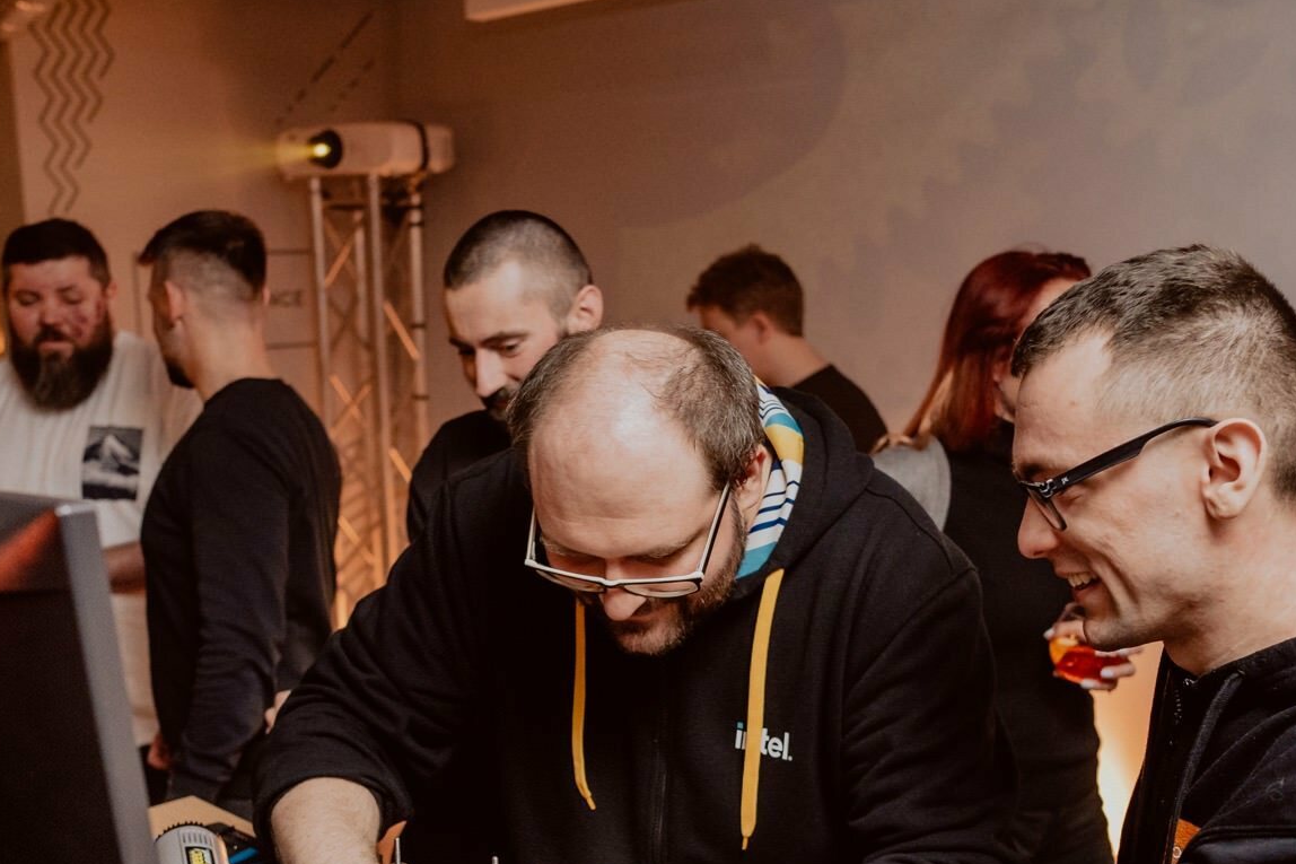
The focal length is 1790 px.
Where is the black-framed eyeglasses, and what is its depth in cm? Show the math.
Location: (629, 583)
Edge pixels: (528, 567), (714, 557)
Span in pixels = sqrt((714 - 528)^2 + (567 - 557)^2) = 186 px
Real span: about 13.8 cm
Depth = focal length * real span / span in pixels = 1790 * 13.8 / 186 = 132.8 cm
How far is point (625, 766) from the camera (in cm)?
149.8
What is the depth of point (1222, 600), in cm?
115.6
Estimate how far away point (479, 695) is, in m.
1.63
